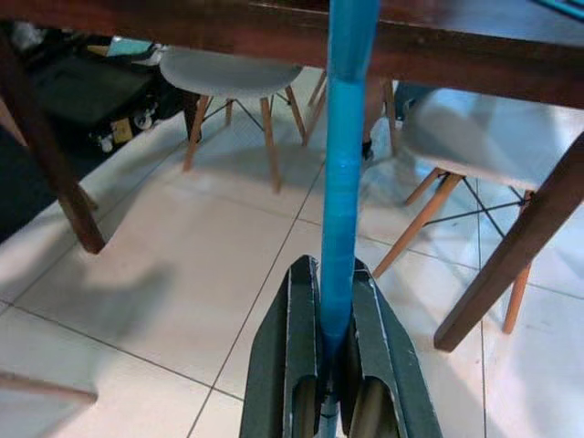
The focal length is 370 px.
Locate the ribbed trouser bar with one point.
Not in the image
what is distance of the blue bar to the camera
70mm
